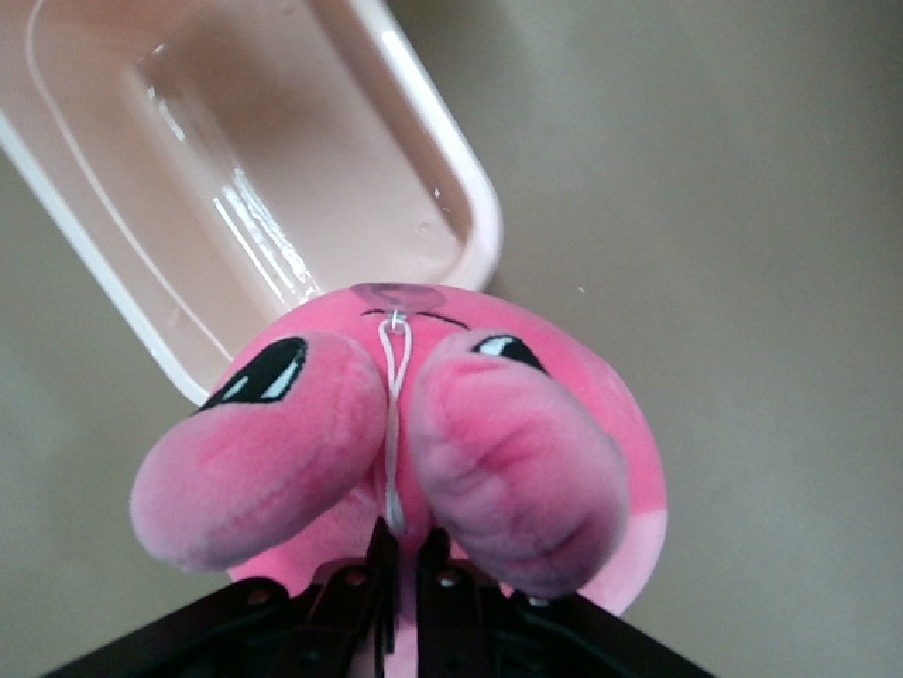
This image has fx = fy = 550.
How wide is the toy, for grasping purposes?
[A] 6.8 cm
[B] 3.6 cm
A

How far is the toy from where the picture was taken?
[A] 11.4 cm
[B] 25.0 cm
A

longest dimension the toy
[A] 6.4 cm
[B] 11.7 cm
B

